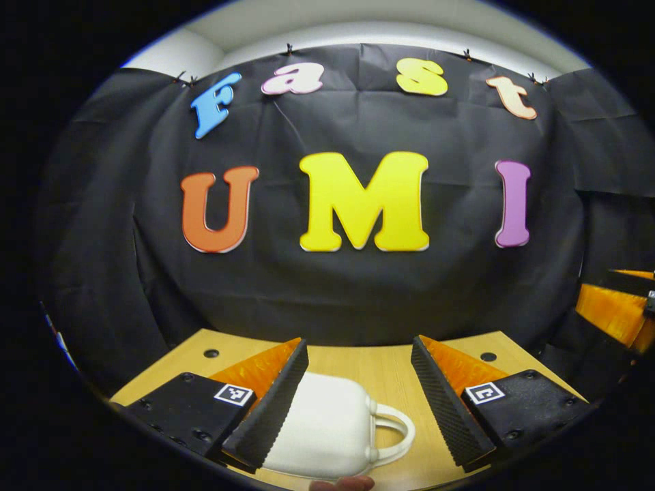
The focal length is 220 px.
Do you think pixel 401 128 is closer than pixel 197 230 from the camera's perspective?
Yes

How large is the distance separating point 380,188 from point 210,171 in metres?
0.532

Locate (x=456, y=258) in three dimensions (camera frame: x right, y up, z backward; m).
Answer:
(0.338, -0.038, -0.495)

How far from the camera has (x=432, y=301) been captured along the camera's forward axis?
20.46 inches

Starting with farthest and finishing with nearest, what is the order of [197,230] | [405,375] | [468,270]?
[197,230]
[468,270]
[405,375]

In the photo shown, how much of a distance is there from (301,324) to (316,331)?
4.8 centimetres

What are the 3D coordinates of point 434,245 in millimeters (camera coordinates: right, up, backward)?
(271, 1, -500)

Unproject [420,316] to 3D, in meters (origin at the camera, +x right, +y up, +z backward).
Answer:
(0.251, -0.225, -0.530)

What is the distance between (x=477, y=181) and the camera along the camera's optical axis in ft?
1.518

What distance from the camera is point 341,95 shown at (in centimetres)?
49.4

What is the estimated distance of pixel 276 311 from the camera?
22.98 inches

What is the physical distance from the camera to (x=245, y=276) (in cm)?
58.8

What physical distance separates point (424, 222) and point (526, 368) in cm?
53.6

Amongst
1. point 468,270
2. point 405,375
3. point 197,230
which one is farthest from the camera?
point 197,230

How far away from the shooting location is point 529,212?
436 mm

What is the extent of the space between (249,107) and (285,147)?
0.256 m

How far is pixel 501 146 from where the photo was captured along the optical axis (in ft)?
1.405

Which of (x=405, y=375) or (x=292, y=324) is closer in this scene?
(x=405, y=375)

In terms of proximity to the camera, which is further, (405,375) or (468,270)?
(468,270)

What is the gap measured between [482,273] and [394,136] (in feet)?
1.642

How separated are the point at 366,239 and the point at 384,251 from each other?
0.184 ft

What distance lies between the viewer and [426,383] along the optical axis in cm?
8.5

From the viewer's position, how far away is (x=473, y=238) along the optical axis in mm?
481
